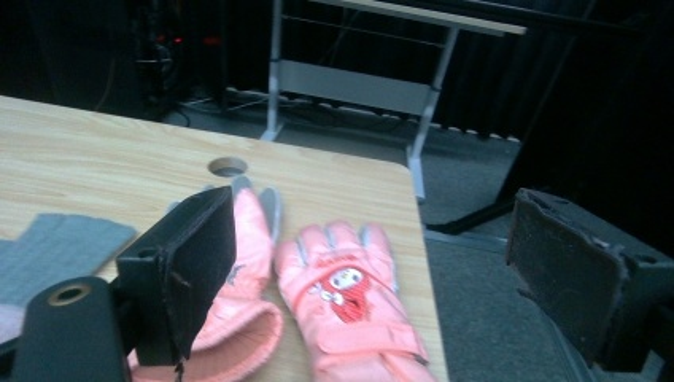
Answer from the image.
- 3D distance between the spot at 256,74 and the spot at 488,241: 5.5 ft
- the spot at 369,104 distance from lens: 5.5 ft
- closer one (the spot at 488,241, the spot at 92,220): the spot at 92,220
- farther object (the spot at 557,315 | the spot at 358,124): the spot at 358,124
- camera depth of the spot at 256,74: 7.2 ft
